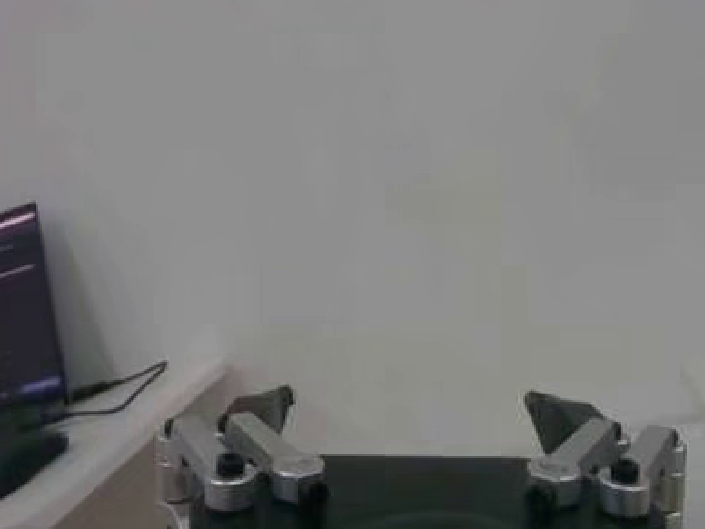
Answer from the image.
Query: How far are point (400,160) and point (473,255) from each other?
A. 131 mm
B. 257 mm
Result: A
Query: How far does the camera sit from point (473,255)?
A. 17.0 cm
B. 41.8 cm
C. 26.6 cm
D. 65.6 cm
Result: D
